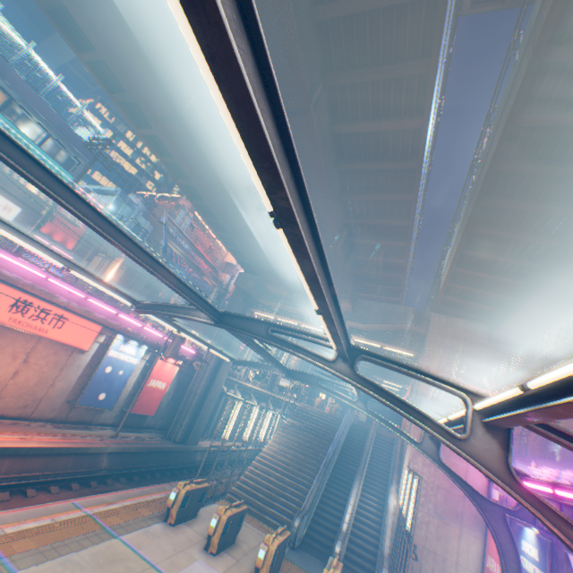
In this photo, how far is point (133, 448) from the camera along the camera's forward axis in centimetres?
1802

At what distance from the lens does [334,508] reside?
52.3ft

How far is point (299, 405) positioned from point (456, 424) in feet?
59.6

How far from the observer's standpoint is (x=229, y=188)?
14.8m

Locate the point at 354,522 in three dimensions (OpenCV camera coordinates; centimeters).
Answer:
(359, 1253, 1522)

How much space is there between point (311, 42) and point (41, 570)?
15.4m

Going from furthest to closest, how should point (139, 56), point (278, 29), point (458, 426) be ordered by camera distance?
point (139, 56) → point (278, 29) → point (458, 426)

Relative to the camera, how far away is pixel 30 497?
1138cm

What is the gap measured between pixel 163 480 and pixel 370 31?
24014mm

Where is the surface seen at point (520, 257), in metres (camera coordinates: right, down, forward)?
(11.15, -1.39, 13.64)

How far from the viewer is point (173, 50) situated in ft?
34.1

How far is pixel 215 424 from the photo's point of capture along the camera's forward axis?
30312 millimetres

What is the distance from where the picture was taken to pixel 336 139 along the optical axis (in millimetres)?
11664

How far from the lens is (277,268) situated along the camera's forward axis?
2152 centimetres

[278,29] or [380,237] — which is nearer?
[278,29]

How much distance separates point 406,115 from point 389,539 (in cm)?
1836

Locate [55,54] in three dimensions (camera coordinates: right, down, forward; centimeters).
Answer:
(-2434, -2453, 3025)

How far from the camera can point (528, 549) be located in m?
10.4

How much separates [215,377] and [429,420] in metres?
22.2

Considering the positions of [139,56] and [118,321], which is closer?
[139,56]

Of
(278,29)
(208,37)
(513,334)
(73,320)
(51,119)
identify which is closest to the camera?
(208,37)

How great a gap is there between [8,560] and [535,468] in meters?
17.1
